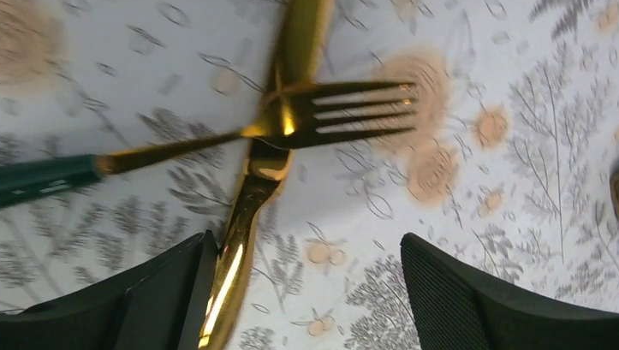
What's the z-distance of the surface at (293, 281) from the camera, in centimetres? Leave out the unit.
17.5
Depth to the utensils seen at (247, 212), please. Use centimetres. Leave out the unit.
15.0
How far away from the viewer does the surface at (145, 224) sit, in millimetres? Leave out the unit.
139
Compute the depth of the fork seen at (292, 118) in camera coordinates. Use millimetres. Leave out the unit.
144
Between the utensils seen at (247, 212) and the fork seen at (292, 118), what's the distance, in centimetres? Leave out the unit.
4.2
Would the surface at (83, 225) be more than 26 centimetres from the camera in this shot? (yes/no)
No.
